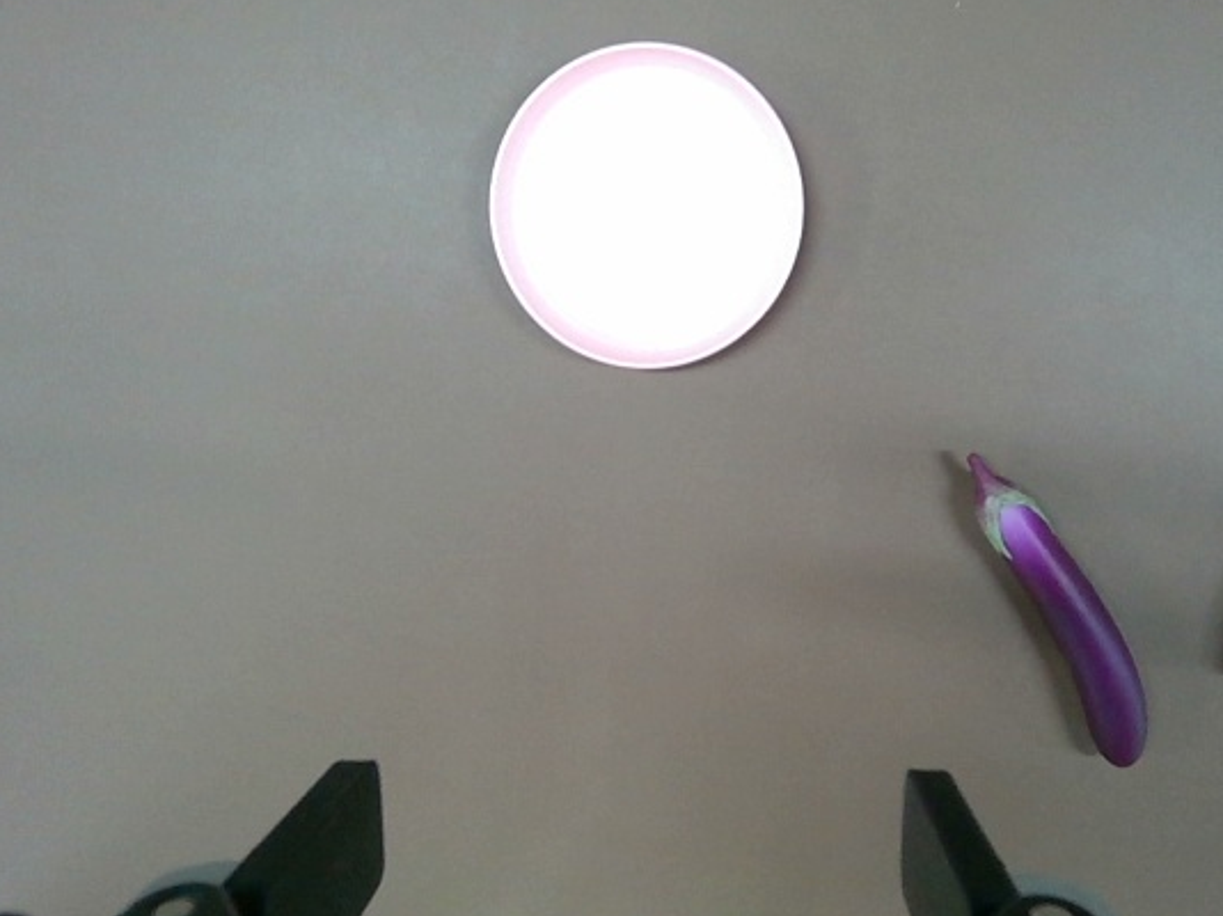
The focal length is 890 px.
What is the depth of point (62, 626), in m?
0.661
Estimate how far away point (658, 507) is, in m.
0.623
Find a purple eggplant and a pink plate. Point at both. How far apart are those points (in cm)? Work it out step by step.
Purple eggplant: at (1015, 523), depth ≈ 57.7 cm
Pink plate: at (649, 188), depth ≈ 57.2 cm
Offset in the image plane ≈ 32.2 cm
Depth offset = 57.7 - 57.2 = 0.5 cm
Total distance = √(offset in the image plane² + depth offset²) = √(32.2² + 0.5²) = 32.2 cm
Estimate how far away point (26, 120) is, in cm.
58.8
